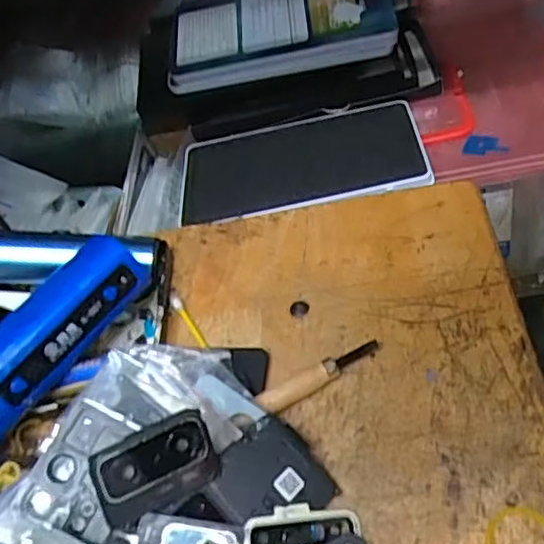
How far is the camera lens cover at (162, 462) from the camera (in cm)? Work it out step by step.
Opposite edges: (98, 499), (213, 447)
Real span: about 5.0 cm
Apparent span = sqrt((213 - 98)^2 + (499 - 447)^2) = 126 px
Focal length: about 630 px
Depth = focal length * real span / apparent span = 630 * 5.0 / 126 = 25.0 cm
